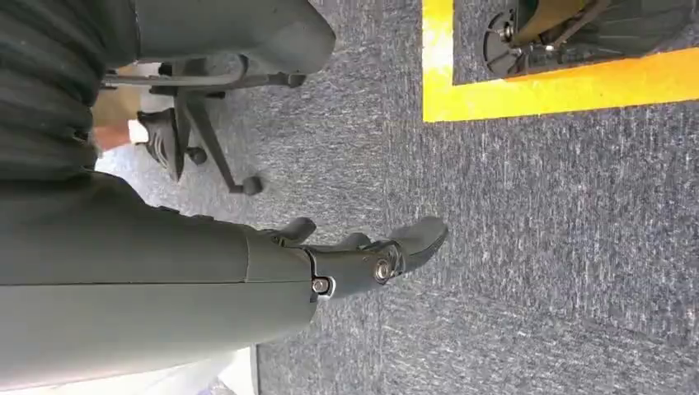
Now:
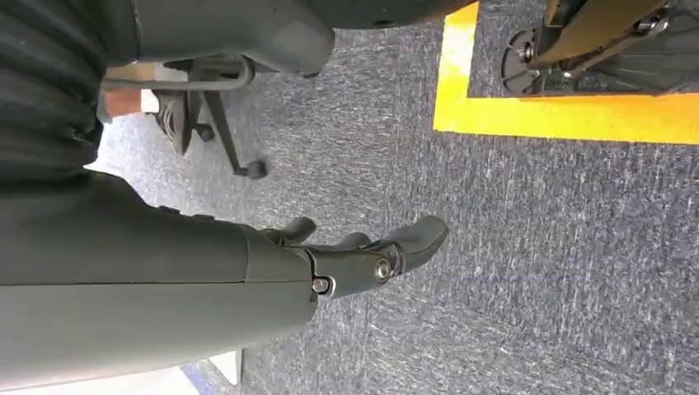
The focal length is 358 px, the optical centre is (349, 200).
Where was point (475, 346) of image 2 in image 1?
[492, 333]
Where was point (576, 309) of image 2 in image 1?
[589, 281]
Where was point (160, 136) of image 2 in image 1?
[152, 165]
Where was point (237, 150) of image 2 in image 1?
[231, 168]
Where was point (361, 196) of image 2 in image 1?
[360, 197]
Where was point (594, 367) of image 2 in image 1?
[616, 337]
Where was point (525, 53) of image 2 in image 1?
[505, 32]
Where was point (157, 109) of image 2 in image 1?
[146, 139]
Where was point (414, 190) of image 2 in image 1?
[412, 184]
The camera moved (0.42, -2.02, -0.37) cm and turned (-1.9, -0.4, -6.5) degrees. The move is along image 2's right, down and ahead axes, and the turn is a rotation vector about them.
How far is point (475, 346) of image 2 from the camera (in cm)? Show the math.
Match in image 1: (492, 333)
Lens distortion: small
Corrected for the turn = (492, 333) rotated by (1.9, 0.4, 6.5) degrees = (478, 335)
Parallax in y = 335 − 346 = -11 px
Pixels from centre = 335 − 200 = 135 px
Depth = (focal length × move down − pixels from centre × move ahead) ÷ parallax = (358 × (-2.02) − 135 × (-0.37)) ÷ (-11) = (-723.16 − (-49.95)) ÷ (-11) = -673.21 ÷ (-11) = 61.2 cm
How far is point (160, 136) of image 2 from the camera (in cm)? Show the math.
Match in image 1: (152, 165)
Lens distortion: small
Corrected for the turn = (152, 165) rotated by (1.9, 0.4, 6.5) degrees = (160, 131)
Parallax in y = 131 − 136 = -5 px, too small to triangulate
Estimated depth ≈ 162.8 cm
